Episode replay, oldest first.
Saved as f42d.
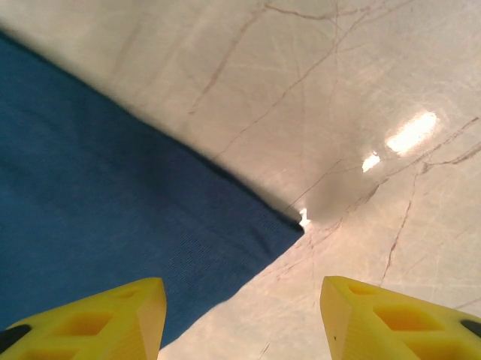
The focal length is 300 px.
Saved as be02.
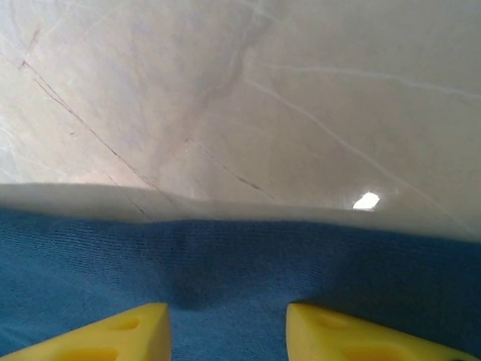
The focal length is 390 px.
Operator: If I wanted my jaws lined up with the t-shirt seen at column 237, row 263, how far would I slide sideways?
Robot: 2 millimetres right
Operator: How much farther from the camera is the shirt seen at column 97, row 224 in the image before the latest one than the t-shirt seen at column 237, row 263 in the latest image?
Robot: 31 millimetres
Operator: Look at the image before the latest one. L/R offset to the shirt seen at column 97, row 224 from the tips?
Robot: 59 millimetres left
